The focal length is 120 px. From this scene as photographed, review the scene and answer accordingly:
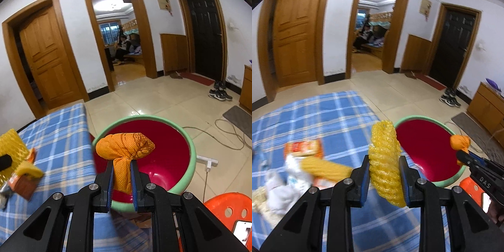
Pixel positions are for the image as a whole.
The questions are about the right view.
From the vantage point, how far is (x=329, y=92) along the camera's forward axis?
58.00 inches

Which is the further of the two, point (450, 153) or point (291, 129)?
point (450, 153)

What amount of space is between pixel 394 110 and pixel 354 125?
3.515 ft

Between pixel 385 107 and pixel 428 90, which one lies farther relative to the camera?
pixel 428 90

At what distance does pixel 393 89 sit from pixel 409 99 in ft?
1.01

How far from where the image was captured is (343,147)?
251 mm

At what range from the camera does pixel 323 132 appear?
27.3 cm

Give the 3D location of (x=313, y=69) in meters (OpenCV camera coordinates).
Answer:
(-1.050, -0.895, 1.557)

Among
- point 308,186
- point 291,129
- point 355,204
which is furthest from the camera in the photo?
point 291,129

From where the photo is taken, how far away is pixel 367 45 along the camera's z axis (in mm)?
3450

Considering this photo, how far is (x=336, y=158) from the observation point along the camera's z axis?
0.23m

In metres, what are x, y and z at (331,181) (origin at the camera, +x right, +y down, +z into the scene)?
(-0.067, 0.078, 0.147)

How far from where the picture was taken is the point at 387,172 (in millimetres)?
95

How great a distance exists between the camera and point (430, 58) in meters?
2.26

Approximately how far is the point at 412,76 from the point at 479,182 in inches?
94.85

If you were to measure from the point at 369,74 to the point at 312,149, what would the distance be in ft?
6.85

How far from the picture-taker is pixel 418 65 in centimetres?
238.1
